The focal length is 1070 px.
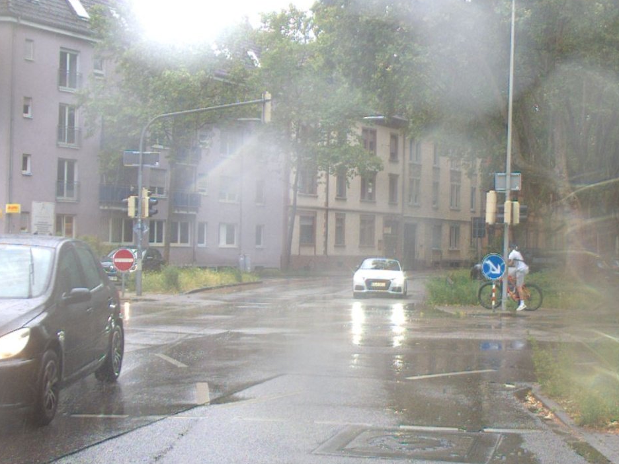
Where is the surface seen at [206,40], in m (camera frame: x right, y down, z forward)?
(-4.99, -8.89, 52.58)

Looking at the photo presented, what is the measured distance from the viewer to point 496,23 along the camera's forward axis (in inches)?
1435

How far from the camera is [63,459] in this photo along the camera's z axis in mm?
7462

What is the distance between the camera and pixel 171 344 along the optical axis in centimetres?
3013

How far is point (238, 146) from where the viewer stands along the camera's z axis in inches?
2719

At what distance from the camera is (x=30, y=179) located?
5483 centimetres

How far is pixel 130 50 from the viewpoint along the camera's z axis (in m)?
56.4

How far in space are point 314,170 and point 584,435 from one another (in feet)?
180

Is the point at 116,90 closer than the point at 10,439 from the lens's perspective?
No

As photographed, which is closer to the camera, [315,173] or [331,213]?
[315,173]

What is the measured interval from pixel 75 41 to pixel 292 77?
43.1 ft

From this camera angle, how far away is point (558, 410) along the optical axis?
32.7ft

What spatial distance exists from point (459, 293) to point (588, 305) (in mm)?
3901

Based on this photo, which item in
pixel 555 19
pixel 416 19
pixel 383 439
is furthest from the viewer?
pixel 555 19

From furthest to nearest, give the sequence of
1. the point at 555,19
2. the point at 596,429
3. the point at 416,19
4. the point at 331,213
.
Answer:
the point at 331,213
the point at 555,19
the point at 416,19
the point at 596,429

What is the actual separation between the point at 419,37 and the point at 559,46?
4591mm

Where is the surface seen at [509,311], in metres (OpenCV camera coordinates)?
(5.14, 1.95, 27.20)

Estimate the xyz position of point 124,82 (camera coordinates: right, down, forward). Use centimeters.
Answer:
(-957, -736, 5618)

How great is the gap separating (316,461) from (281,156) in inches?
2585

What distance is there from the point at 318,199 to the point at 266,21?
14.8m

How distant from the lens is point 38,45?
55230 mm

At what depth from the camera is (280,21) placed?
63.9 metres
